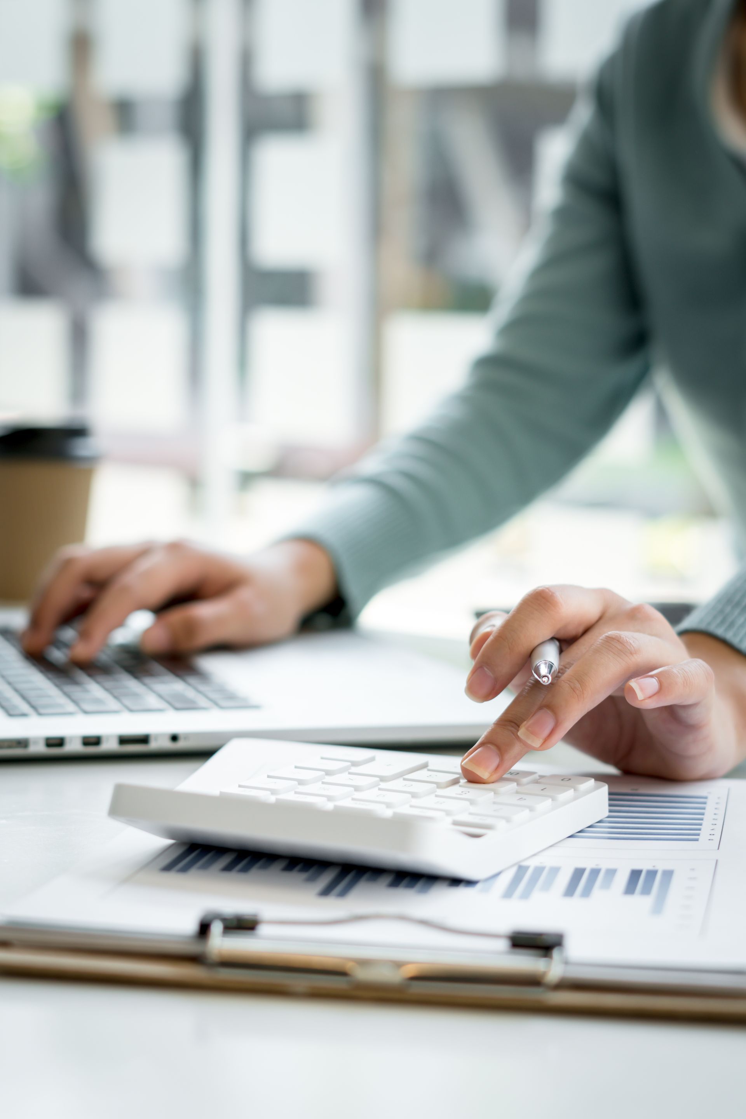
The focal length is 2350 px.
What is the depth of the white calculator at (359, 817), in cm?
75.7
